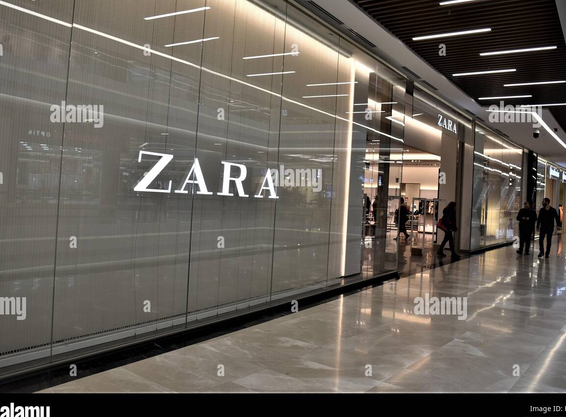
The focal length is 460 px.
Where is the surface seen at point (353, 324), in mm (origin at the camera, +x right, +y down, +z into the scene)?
(942, 1536, 6137)

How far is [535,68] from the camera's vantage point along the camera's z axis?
8.89 m

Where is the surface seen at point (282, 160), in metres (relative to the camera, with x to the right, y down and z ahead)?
(0.00, -0.72, 6.94)

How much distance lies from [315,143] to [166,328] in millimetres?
3912

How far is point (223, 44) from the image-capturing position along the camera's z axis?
19.0 feet

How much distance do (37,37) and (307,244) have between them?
4934 millimetres

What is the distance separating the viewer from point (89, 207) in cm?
441

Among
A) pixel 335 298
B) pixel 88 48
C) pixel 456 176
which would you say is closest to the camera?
pixel 88 48

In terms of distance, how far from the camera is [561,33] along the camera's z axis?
709cm

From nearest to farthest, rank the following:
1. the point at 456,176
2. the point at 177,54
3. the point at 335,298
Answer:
the point at 177,54 → the point at 335,298 → the point at 456,176

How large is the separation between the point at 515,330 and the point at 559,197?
30.2m

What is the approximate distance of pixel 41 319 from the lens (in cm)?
411

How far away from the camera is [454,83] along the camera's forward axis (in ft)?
34.9

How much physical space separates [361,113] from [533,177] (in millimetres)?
17469

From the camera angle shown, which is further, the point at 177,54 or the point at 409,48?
the point at 409,48

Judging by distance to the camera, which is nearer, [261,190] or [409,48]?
[261,190]

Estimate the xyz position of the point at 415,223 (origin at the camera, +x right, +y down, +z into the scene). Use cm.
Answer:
(746, 82, 2582)

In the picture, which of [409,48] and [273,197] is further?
[409,48]

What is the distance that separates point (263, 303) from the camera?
6.68 m

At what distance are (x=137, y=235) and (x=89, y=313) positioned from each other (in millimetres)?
891

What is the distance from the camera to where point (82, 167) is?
4.34m

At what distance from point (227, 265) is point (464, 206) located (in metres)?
12.2
